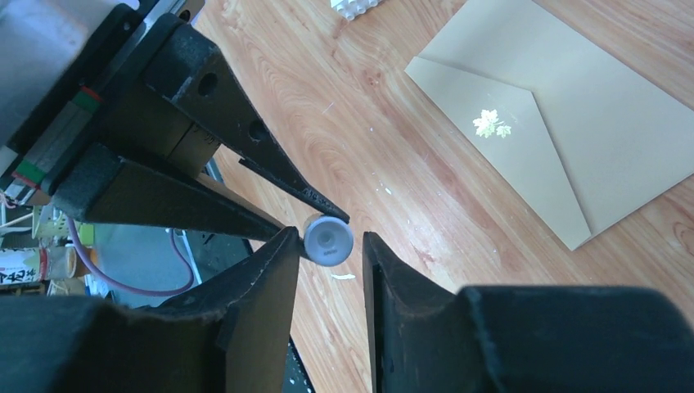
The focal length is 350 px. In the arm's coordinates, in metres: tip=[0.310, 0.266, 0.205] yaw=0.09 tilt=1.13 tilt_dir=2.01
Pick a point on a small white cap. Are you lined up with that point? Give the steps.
Small white cap: pixel (328, 237)
Going straight down, the gripper lands at: (471, 240)
Error right in the picture ≈ 0.006 m, after correcting for the viewing angle (in raw pixels, the point is left of the landing spot)
Error up in the picture ≈ -0.001 m
Picture right, in the arm's axes = (cos(yaw), sin(yaw)) = (cos(0.09), sin(0.09)) = (0.996, 0.090)
Picture up, in the arm's axes = (-sin(yaw), cos(yaw)) = (-0.090, 0.996)
Move = error right × picture right + error up × picture up = 0.006 × (0.996, 0.090) + (-0.001) × (-0.090, 0.996) = (0.006, 0.000) m
Goal = tip + move = (0.310, 0.266) + (0.006, 0.000) = (0.316, 0.266) m
Distance to move = √(0.006² + 0.000²) = 0.006 m
Lined up (within 0.02 m)? 0.006 < 0.02, so yes
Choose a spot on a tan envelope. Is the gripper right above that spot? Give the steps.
Tan envelope: pixel (593, 155)
Going straight down, the gripper lands at: (471, 240)
Error right in the picture ≈ 0.092 m
Error up in the picture ≈ 0.059 m
Picture right, in the arm's axes = (cos(yaw), sin(yaw)) = (cos(0.09), sin(0.09)) = (0.996, 0.090)
Picture up, in the arm's axes = (-sin(yaw), cos(yaw)) = (-0.090, 0.996)
Move = error right × picture right + error up × picture up = 0.092 × (0.996, 0.090) + 0.059 × (-0.090, 0.996) = (0.086, 0.067) m
Goal = tip + move = (0.310, 0.266) + (0.086, 0.067) = (0.396, 0.333) m
Distance to move = √(0.086² + 0.067²) = 0.109 m
Lined up (within 0.02 m)? 0.109 ≥ 0.02, so no
